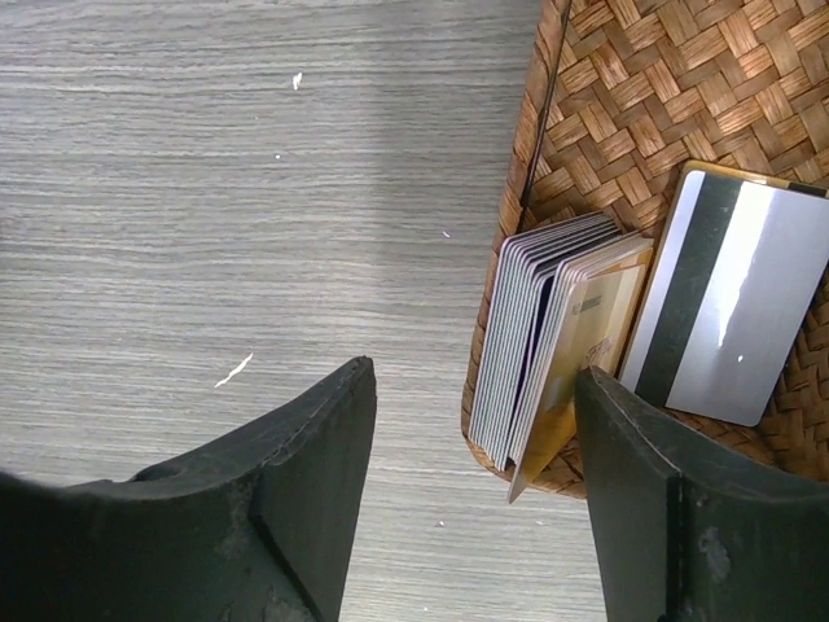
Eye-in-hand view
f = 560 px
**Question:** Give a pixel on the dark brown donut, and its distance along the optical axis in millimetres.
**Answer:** I'd need a view that shows the dark brown donut, and this one doesn't.

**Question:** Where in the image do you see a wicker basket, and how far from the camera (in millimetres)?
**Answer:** <711, 90>, 184 mm

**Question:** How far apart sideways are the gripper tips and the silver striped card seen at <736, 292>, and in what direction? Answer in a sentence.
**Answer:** The side offset from the fingertips to the silver striped card seen at <736, 292> works out to 89 mm right.

